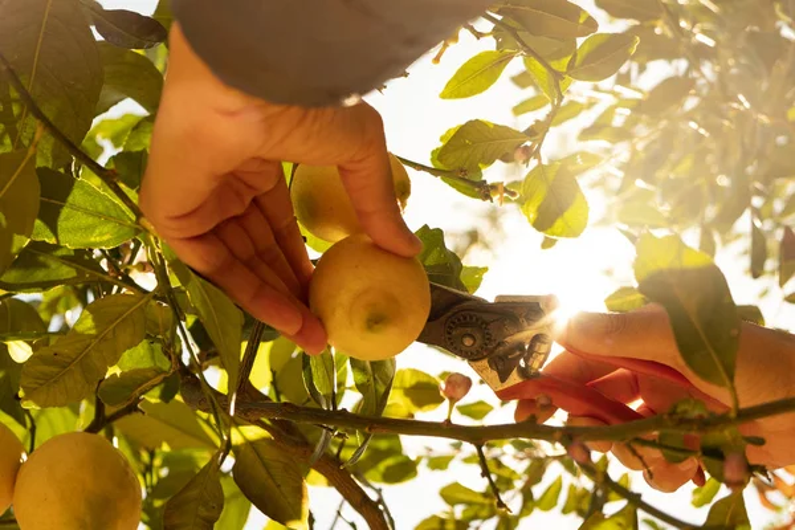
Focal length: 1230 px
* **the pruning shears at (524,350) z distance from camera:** 67.1 centimetres.
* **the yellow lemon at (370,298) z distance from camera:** 60.5 centimetres.
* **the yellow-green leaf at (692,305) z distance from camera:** 52.2 centimetres.
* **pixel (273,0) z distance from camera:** 48.8 centimetres.
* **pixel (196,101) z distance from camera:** 51.4 centimetres.
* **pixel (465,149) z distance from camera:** 77.3 centimetres.
